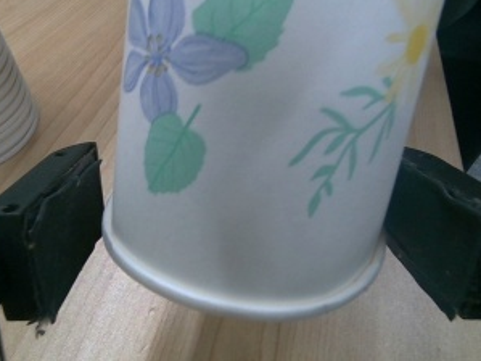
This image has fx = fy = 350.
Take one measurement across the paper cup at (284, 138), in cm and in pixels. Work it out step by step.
Real span ~ 5.5 cm
Edge pixels: (119, 120), (402, 151)
Span in the image = sqrt((402 - 119)**2 + (151 - 120)**2) = 285 px
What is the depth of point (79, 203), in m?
0.086
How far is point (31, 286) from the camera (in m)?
0.069
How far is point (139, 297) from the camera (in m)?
0.143
